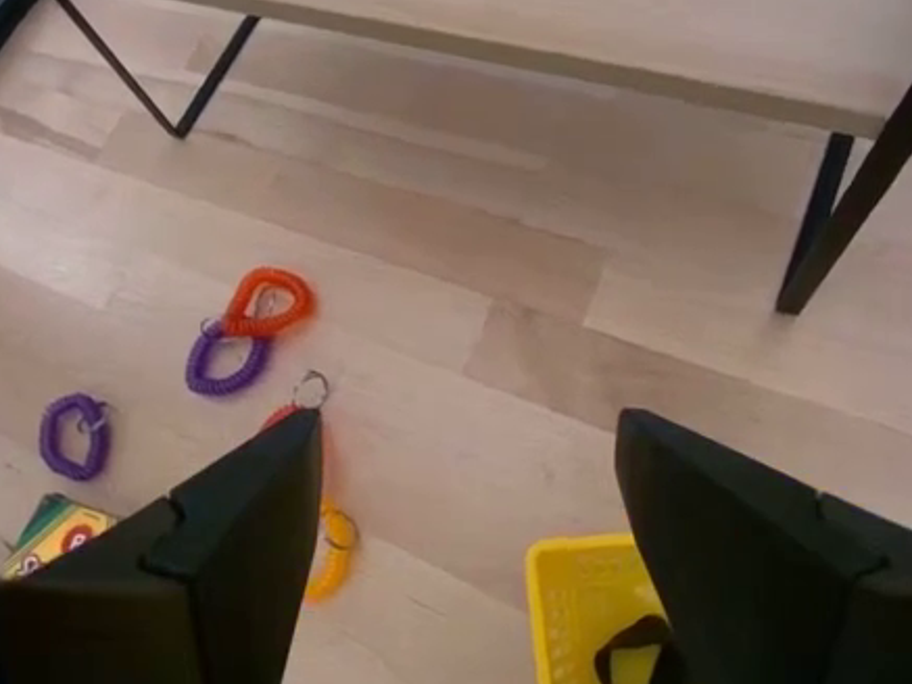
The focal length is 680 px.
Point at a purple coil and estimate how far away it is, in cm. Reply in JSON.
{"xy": [76, 403], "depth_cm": 40.8}
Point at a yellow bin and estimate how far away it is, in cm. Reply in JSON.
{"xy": [591, 587], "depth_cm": 28.9}
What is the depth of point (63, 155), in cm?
50.1
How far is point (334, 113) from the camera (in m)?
0.453
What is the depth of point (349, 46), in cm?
47.2
